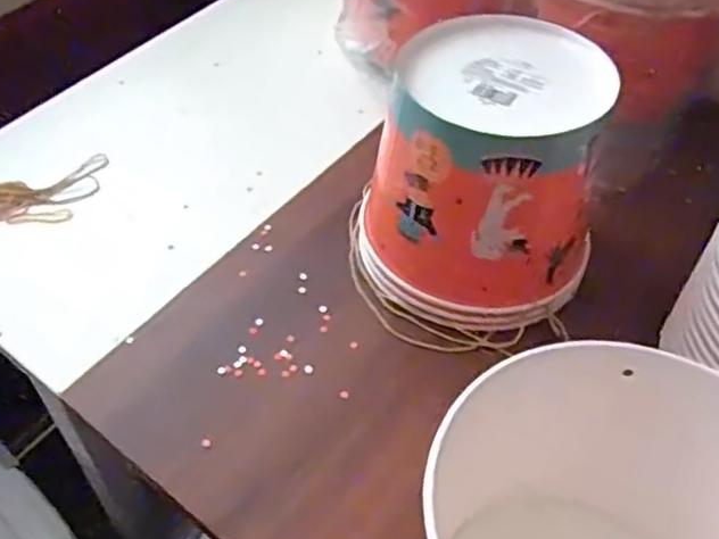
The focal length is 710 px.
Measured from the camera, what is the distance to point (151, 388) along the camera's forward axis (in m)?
0.463

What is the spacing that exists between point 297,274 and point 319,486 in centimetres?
16.8

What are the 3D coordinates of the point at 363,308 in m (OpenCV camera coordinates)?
(0.002, 0.028, 0.510)

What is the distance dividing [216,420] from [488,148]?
0.779ft

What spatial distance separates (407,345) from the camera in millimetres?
487

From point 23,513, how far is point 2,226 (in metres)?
0.463

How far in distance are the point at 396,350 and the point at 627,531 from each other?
0.182m

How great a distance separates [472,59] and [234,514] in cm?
32.0

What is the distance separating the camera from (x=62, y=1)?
3.216ft

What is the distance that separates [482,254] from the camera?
45.6cm

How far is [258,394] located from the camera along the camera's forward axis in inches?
18.38

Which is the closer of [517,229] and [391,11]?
[517,229]

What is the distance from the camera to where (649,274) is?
0.631 metres

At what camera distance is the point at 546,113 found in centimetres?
42.6

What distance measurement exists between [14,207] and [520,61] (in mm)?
419

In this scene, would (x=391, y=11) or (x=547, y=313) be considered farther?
(x=391, y=11)

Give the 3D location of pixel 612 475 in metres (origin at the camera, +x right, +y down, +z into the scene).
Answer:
(0.118, 0.098, 0.351)

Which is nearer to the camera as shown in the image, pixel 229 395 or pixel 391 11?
pixel 229 395

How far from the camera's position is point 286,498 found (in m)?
0.420

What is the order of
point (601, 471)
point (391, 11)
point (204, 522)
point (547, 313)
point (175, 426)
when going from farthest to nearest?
point (391, 11) > point (547, 313) > point (175, 426) > point (204, 522) > point (601, 471)

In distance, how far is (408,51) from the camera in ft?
1.550

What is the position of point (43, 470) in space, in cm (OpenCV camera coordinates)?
(-40.2, 25.7, 86.9)

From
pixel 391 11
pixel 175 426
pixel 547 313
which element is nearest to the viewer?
pixel 175 426
